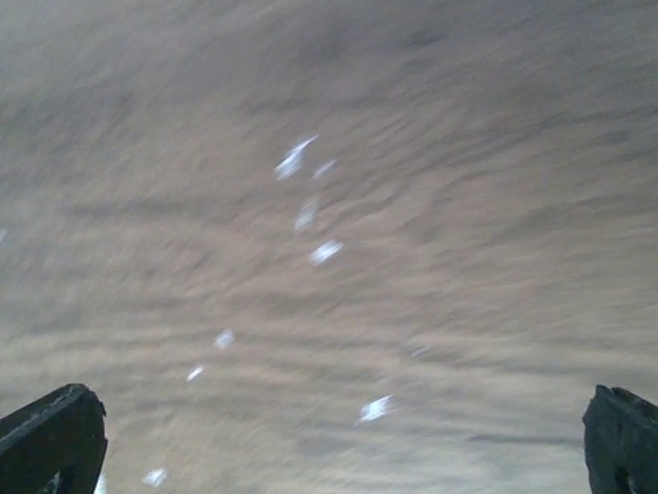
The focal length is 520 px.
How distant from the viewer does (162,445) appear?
0.246m

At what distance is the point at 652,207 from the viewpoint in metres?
0.169

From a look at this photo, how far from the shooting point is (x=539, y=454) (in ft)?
0.580

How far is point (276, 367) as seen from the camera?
224mm

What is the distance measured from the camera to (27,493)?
75mm

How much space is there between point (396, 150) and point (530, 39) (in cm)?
6.6

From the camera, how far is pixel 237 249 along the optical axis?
0.239m

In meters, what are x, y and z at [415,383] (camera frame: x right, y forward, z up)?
(0.033, 0.198, -0.052)

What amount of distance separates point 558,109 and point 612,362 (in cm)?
9.0

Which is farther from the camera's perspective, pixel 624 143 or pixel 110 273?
pixel 110 273

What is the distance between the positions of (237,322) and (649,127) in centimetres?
17.9

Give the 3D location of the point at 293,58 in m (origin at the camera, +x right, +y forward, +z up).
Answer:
(-0.017, 0.238, 0.087)

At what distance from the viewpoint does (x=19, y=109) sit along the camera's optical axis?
32.3 centimetres

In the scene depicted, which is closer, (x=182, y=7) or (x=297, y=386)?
(x=297, y=386)

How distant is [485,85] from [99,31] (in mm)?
229

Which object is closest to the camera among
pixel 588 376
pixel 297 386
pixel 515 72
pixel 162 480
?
pixel 588 376

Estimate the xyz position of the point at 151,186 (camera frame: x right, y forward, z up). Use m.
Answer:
(-0.092, 0.267, 0.032)

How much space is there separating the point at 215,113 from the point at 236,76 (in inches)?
0.82

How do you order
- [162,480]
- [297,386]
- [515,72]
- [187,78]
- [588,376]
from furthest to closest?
[187,78] → [162,480] → [297,386] → [515,72] → [588,376]

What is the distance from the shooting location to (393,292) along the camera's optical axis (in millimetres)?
205

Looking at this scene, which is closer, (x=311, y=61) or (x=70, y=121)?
(x=311, y=61)

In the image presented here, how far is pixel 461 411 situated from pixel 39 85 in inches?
12.08

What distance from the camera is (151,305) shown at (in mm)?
258
